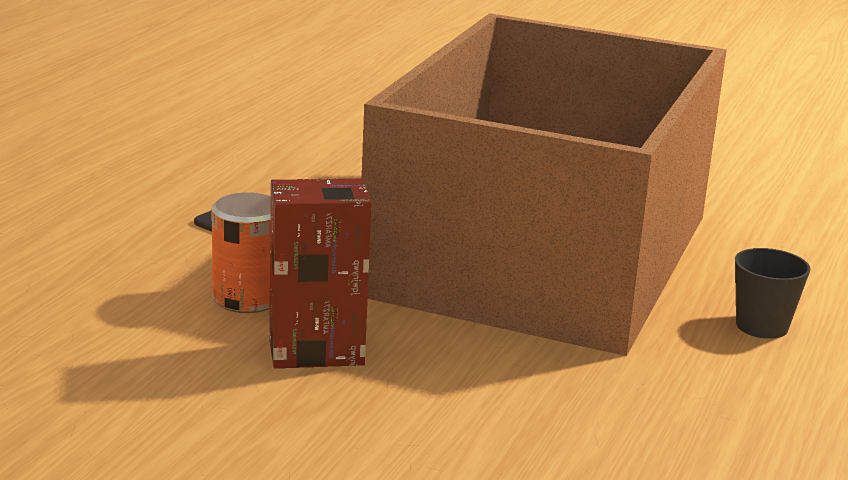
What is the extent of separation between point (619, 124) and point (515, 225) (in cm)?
38.7

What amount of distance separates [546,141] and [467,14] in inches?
49.38

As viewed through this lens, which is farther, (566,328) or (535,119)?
(535,119)

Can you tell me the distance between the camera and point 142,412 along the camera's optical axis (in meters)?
1.340

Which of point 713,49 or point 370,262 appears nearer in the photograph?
point 370,262

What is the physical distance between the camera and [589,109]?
1818 mm

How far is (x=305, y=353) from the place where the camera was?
1424 mm

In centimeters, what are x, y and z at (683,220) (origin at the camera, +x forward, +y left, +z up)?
(167.8, -29.9, 2.2)

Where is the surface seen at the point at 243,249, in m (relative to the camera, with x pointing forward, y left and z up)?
(1.496, 0.185, -0.010)

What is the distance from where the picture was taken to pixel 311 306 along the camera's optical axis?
4.606 feet

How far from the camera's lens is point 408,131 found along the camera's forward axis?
148.3cm

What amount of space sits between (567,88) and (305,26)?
0.821m

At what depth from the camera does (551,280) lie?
148.7 cm

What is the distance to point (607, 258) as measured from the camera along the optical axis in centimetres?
145.5

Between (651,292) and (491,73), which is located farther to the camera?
(491,73)

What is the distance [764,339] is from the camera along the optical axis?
5.044 feet

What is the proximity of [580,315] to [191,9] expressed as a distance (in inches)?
52.15
